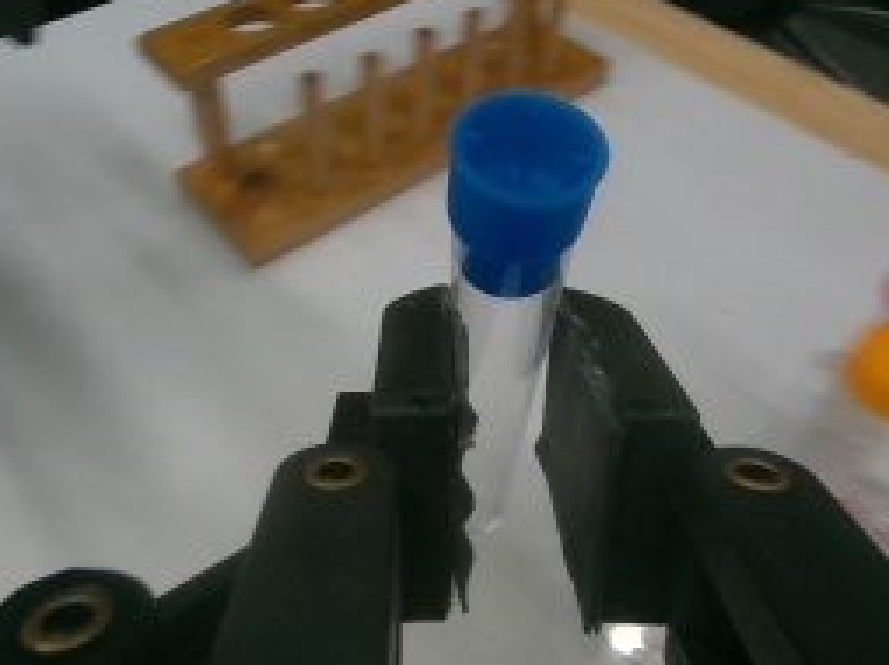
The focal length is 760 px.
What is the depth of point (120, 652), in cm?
5.4
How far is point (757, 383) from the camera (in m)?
0.30
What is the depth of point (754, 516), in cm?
6.5
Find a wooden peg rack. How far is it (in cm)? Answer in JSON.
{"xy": [295, 180], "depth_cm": 35.5}
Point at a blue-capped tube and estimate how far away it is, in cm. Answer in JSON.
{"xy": [526, 166], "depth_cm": 6.6}
